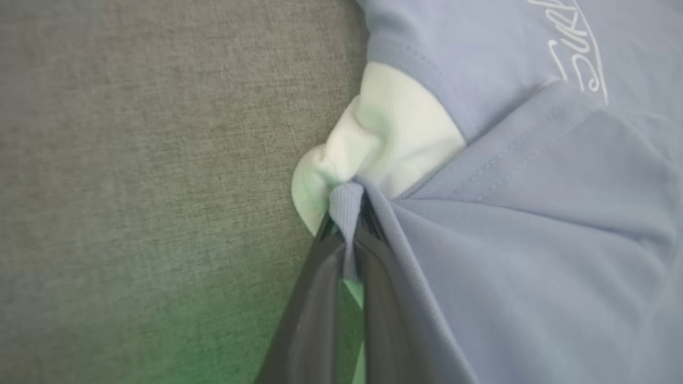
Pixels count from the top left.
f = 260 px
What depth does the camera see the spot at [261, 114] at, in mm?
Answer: 75 mm
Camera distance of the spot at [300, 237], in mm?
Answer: 75 mm
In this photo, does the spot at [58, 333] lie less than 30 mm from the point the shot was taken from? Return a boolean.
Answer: false
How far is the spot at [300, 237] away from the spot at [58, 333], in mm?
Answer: 70 mm
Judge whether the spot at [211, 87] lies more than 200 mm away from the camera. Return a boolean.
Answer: false
